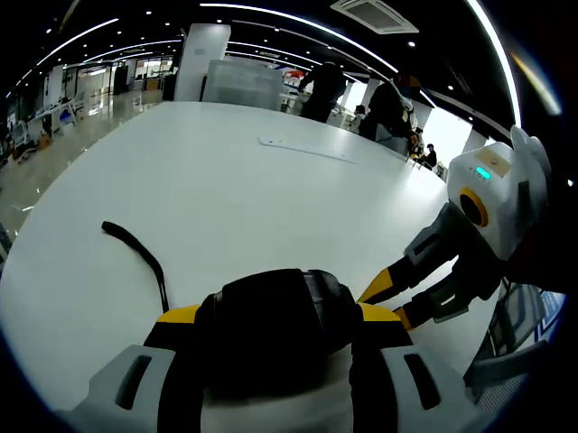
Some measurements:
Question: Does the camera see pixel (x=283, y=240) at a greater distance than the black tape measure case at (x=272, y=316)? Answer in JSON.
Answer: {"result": true}

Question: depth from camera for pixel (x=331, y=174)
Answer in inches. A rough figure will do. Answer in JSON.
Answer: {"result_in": 17}

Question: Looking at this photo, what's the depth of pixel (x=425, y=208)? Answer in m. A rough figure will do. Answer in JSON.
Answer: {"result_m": 0.48}

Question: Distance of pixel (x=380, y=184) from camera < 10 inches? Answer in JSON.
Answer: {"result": false}

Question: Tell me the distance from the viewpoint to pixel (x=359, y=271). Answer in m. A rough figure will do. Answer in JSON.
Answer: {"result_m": 0.22}

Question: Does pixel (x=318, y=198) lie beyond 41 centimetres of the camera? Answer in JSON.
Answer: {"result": false}

